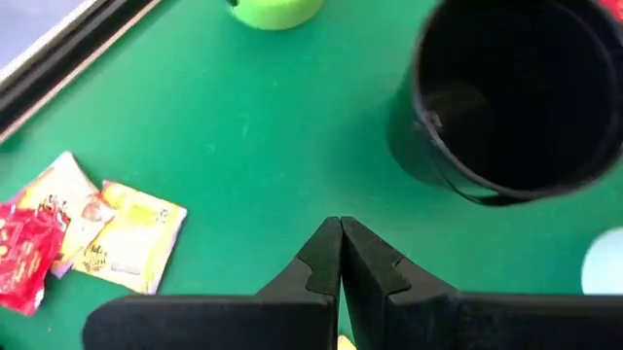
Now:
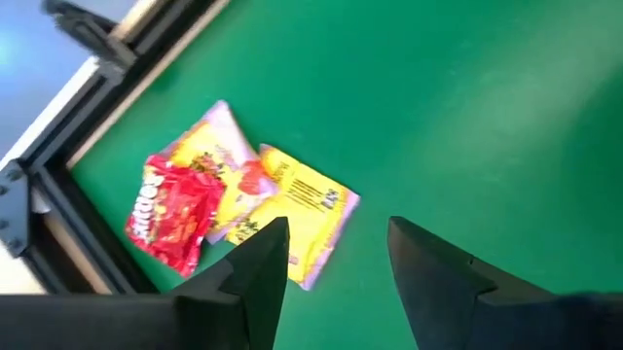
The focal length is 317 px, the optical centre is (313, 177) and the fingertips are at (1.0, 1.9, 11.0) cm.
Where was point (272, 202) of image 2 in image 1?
[113, 227]
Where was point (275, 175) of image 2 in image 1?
[115, 203]
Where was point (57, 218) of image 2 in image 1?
out of view
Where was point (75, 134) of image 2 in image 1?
out of view
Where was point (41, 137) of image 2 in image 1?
out of view
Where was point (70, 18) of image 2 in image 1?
out of view
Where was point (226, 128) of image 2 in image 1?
[70, 172]
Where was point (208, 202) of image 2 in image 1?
[54, 236]
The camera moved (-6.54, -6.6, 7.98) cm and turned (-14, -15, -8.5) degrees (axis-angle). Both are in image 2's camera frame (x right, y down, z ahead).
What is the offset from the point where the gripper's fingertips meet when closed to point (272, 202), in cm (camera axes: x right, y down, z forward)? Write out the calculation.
Same point in image 1: (113, 227)
Lens distortion: small
Without the rotation = (113, 227) rotated by (14, 15, 8.5) degrees = (215, 127)
Parallax in y = 127 − 202 = -75 px
Pixels from centre = 127 − 177 = -50 px
Depth = (focal length × move down − pixels from centre × move ahead) ÷ parallax = (317 × (-6.6) − (-50) × 7.98) ÷ (-75) = (-2092.2 − (-399)) ÷ (-75) = -1693.2 ÷ (-75) = 22.6 cm
Right of the camera = (x − centre x) × depth ÷ focal length = (272 − 313) × 22.6 ÷ 317 = -2.9 cm
Down from the camera = (y − centre y) × depth ÷ focal length = (202 − 177) × 22.6 ÷ 317 = 1.8 cm
Offset = (right, down, depth) − fingertips = (-2.9, 1.8, 22.6) − (1.0, 1.9, 11.0) = (-3.9, -0.1, 11.6) cm
Between the fingers? no
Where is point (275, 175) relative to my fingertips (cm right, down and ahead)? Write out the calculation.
Same point in image 1: (115, 203)
Lens distortion: small
Without the rotation = (115, 203) rotated by (14, 15, 8.5) degrees = (218, 105)
Parallax in y = 105 − 175 = -70 px
Pixels from centre = 105 − 177 = -72 px
Depth = (focal length × move down − pixels from centre × move ahead) ÷ parallax = (317 × (-6.6) − (-72) × 7.98) ÷ (-70) = (-2092.2 − (-574.56)) ÷ (-70) = -1517.64 ÷ (-70) = 21.7 cm
Right of the camera = (x − centre x) × depth ÷ focal length = (275 − 313) × 21.7 ÷ 317 = -2.6 cm
Down from the camera = (y − centre y) × depth ÷ focal length = (175 − 177) × 21.7 ÷ 317 = -0.1 cm
Offset = (right, down, depth) − fingertips = (-2.6, -0.1, 21.7) − (1.0, 1.9, 11.0) = (-3.6, -2.0, 10.7) cm
Between the fingers? no
